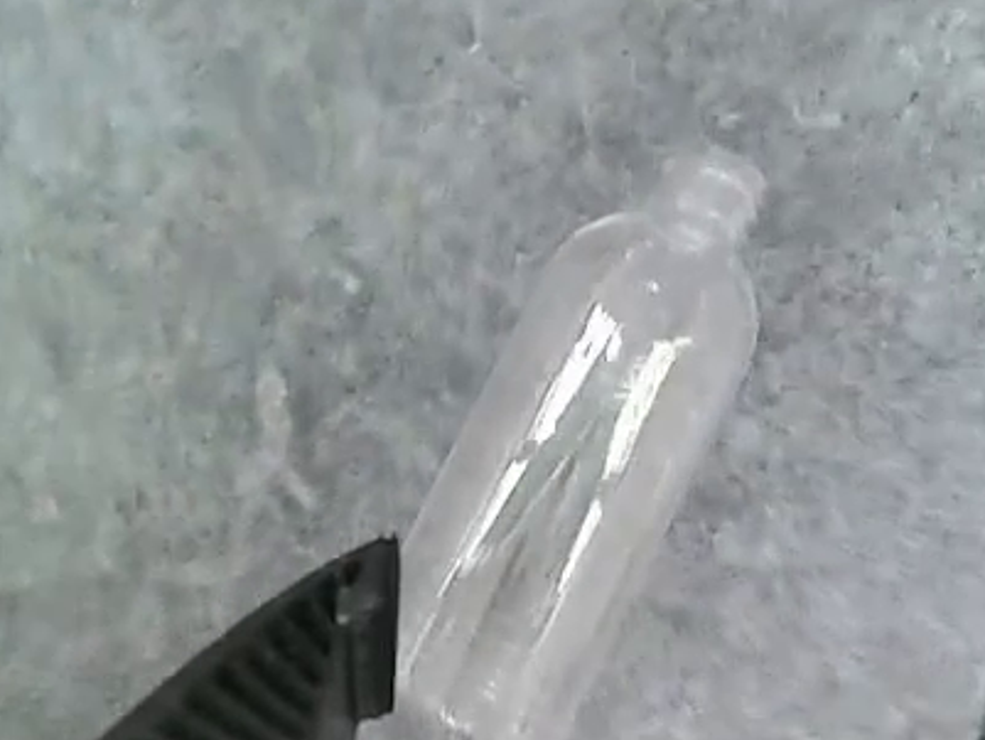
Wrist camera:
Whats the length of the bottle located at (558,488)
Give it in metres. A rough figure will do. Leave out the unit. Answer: 0.13
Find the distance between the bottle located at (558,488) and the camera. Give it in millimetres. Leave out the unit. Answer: 230
